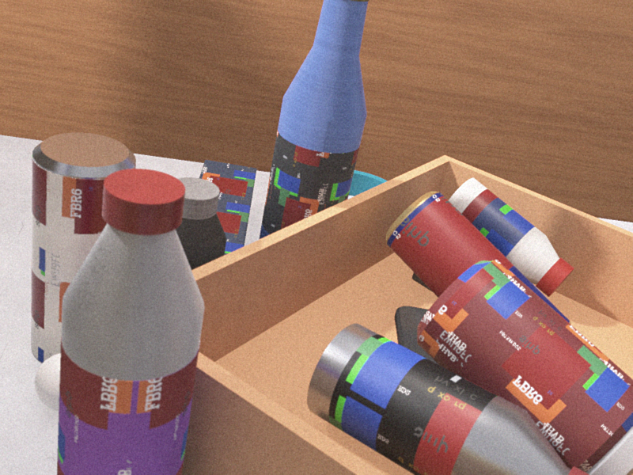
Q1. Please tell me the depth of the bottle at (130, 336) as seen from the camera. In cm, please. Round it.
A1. 28 cm

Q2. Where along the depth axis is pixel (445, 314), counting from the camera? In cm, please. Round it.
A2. 42 cm

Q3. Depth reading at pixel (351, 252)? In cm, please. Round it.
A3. 57 cm

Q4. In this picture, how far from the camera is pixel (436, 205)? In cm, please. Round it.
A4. 51 cm

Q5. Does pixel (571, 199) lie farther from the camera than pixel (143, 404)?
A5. yep

